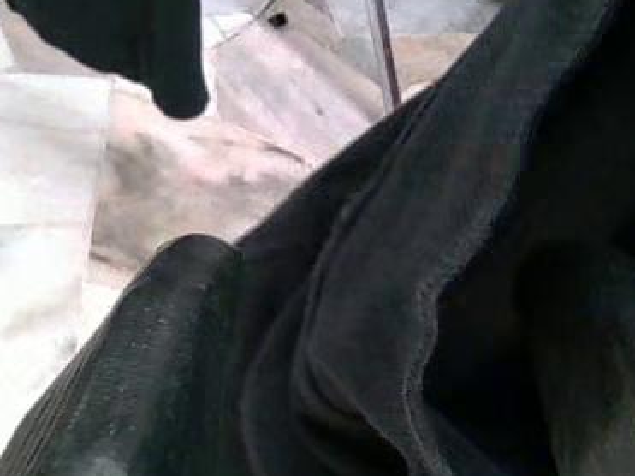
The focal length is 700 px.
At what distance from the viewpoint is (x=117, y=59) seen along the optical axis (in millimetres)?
827

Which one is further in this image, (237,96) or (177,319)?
(237,96)

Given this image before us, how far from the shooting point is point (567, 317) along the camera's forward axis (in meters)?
0.081

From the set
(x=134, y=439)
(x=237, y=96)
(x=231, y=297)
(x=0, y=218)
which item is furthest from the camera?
(x=237, y=96)

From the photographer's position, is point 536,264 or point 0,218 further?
point 0,218

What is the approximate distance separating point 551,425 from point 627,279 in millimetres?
20

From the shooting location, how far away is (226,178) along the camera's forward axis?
1046 millimetres

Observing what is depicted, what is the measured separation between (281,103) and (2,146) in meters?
0.435

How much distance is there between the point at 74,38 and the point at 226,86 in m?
0.376

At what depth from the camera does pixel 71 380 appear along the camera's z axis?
0.065 m

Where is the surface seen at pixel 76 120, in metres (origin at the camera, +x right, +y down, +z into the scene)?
(-0.370, -0.180, 1.065)

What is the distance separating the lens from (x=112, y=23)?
0.774m

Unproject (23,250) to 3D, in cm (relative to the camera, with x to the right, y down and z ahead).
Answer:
(-38.7, 1.6, 91.8)

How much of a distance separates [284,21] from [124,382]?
1.300m

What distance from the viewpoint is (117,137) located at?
1.058 meters

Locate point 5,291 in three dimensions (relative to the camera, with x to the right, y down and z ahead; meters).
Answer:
(-0.393, 0.068, 0.882)

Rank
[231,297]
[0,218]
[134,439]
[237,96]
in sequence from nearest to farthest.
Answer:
[134,439] < [231,297] < [0,218] < [237,96]

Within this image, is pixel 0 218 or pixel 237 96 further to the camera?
pixel 237 96

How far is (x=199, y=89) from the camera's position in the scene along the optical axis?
0.843m

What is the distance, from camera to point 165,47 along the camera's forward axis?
772 millimetres

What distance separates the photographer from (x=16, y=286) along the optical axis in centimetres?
88.8

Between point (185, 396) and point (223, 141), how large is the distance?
3.438 ft

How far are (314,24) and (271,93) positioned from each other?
21.4cm
